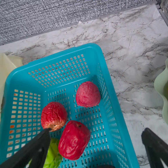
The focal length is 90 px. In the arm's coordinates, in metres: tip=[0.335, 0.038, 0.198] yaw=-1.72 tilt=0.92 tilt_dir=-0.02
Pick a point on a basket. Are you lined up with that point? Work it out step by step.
Basket: pixel (58, 57)
Where the gripper would land, going straight down: (107, 131)
Error right in the picture ≈ -0.117 m
Error up in the picture ≈ 0.166 m
Picture right, in the arm's axes = (cos(yaw), sin(yaw)) = (cos(-1.72), sin(-1.72)) = (-0.149, -0.989)
Picture up, in the arm's axes = (-sin(yaw), cos(yaw)) = (0.989, -0.149)
Move = error right × picture right + error up × picture up = -0.117 × (-0.149, -0.989) + 0.166 × (0.989, -0.149) = (0.182, 0.091) m
Goal = tip + move = (0.335, 0.038) + (0.182, 0.091) = (0.517, 0.129) m
Length of the move = √(0.182² + 0.091²) = 0.203 m
Lined up (within 0.02 m)? 0.203 ≥ 0.02, so no
